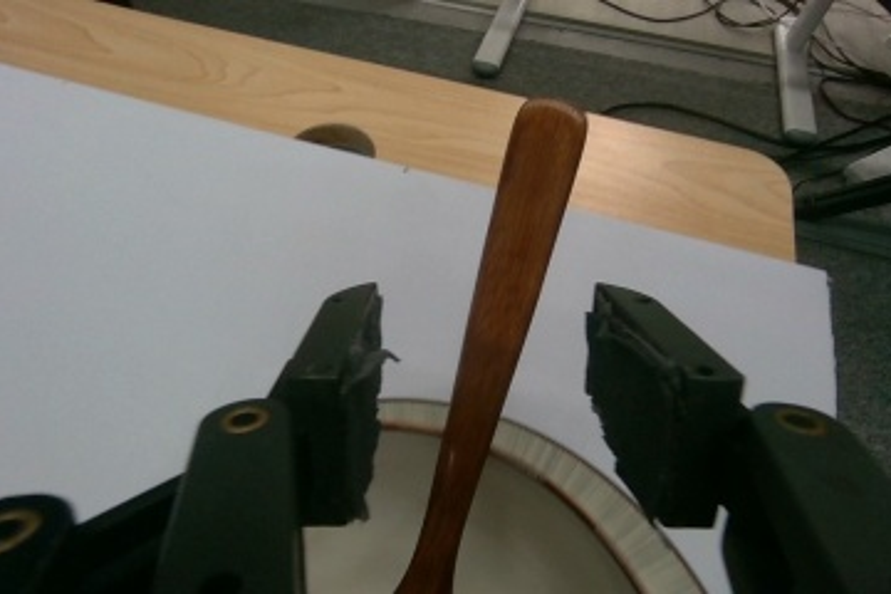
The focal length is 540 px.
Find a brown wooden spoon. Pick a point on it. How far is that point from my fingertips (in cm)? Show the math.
Where the fingertips would meet: pixel (482, 328), depth ≈ 11.2 cm
Brown wooden spoon: pixel (548, 137), depth ≈ 11.4 cm
Forward = object depth − fingertip depth = 11.4 − 11.2 = 0.2 cm
Right of the fingertips ≈ 1.4 cm
Down from the fingertips ≈ -4.0 cm
Distance = √(forward² + right² + down²) = √(0.2² + 1.4² + (-4.0)²) = 4.2 cm
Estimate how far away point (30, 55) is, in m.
0.344
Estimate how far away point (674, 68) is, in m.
1.436
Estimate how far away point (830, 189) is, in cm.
118.5
